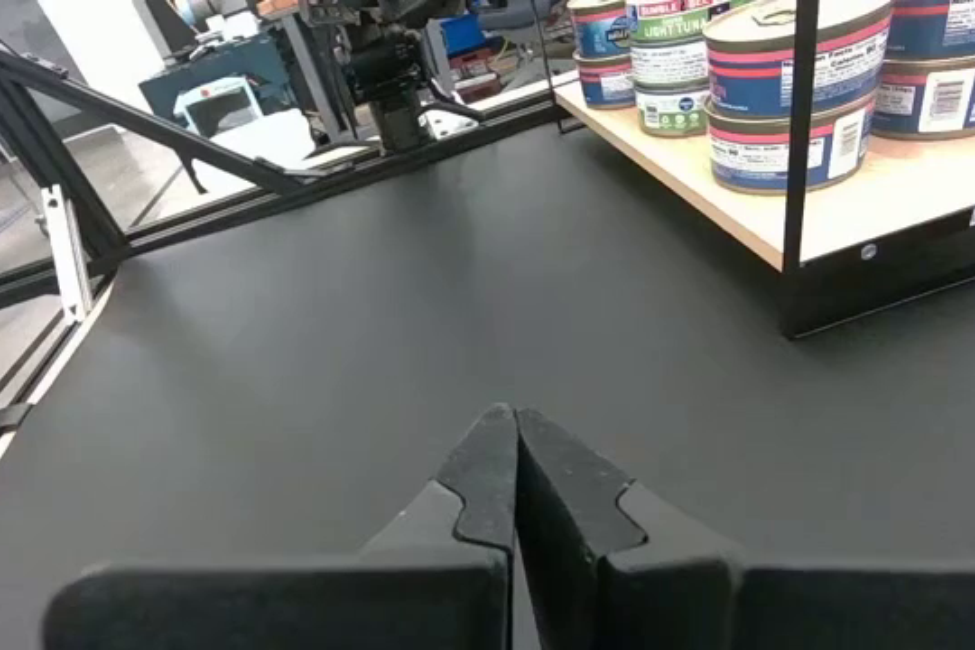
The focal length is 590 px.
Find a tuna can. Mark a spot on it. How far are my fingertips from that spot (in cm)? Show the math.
Where the fingertips would meet: at (513, 427), depth ≈ 10.9 cm
Tuna can: at (952, 98), depth ≈ 30.1 cm
Ahead = object depth − fingertip depth = 30.1 − 10.9 = 19.2 cm
Right of the fingertips ≈ 24.6 cm
Down from the fingertips ≈ -13.7 cm
Total distance = √(ahead² + right² + down²) = √(19.2² + 24.6² + (-13.7)²) = 34.1 cm
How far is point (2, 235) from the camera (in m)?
3.764
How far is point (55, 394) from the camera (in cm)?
46.3
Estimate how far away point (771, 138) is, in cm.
29.9
